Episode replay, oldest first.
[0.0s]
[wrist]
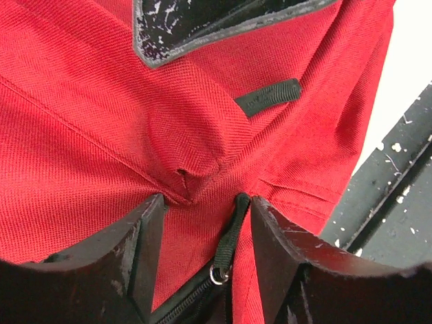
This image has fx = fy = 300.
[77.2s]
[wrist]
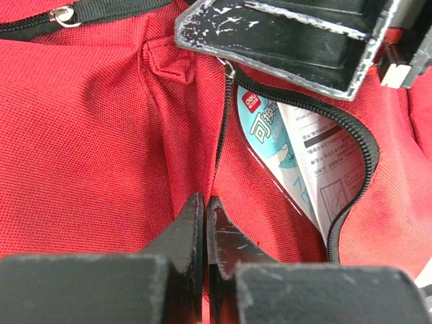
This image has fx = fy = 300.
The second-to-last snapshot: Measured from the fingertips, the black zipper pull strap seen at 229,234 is 1 inch away.
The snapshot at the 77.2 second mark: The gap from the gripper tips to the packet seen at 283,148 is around 2 inches.
